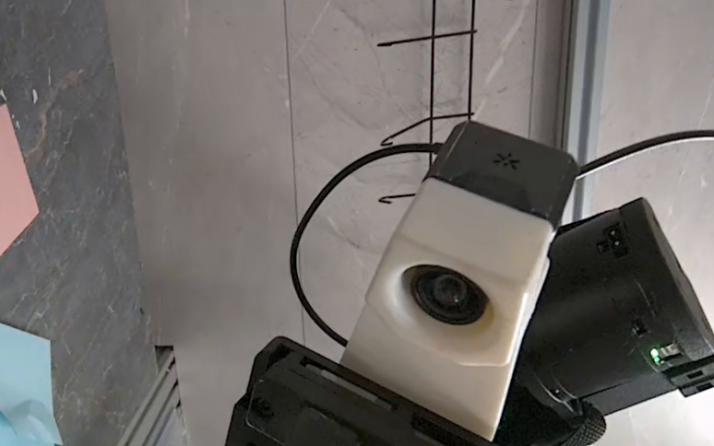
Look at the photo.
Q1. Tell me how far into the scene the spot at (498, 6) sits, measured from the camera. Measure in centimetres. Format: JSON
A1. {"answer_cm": 69.5}

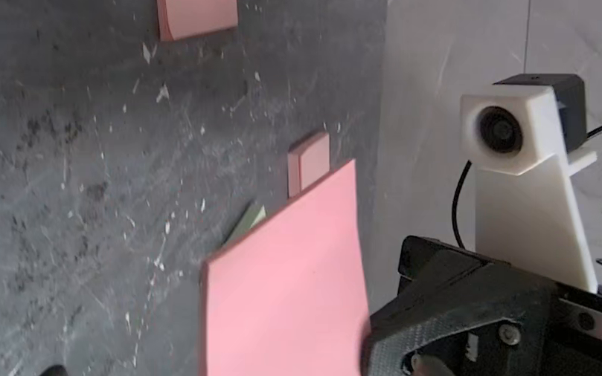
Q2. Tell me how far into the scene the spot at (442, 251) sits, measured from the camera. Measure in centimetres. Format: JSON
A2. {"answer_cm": 22.1}

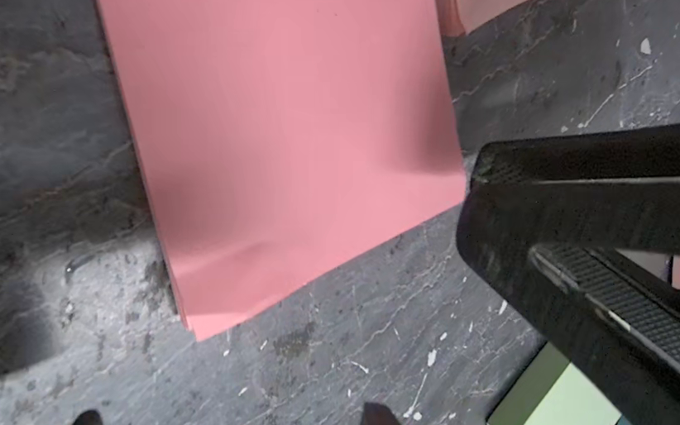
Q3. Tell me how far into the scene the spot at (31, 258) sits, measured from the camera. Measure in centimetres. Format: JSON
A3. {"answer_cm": 9.0}

